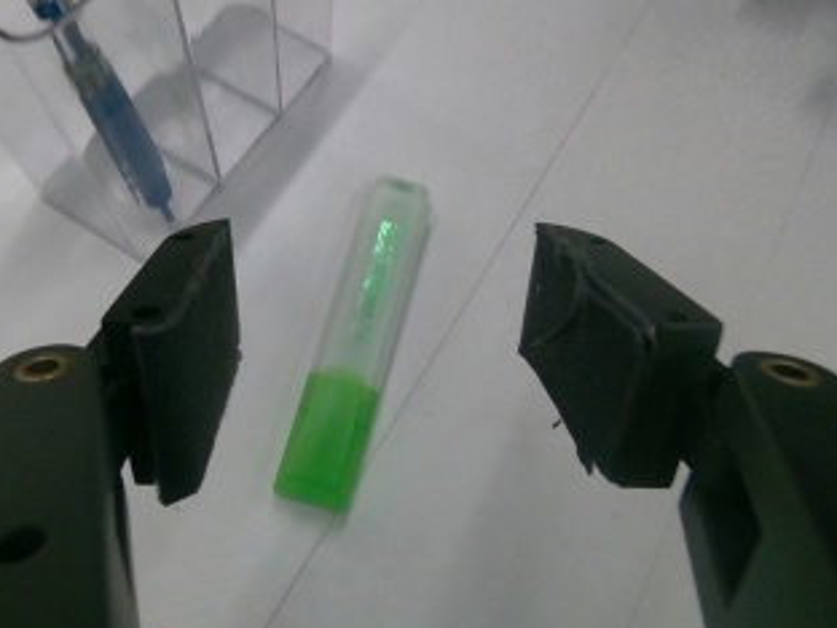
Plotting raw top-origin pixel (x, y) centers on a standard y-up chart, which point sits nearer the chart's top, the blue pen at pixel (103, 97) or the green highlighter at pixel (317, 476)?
The green highlighter.
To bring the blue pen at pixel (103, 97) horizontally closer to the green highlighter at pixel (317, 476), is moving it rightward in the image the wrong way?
No.
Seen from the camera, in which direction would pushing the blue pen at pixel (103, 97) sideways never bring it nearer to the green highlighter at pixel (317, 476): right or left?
Left.
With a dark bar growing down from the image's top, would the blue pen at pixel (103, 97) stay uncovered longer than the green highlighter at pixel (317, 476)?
No.
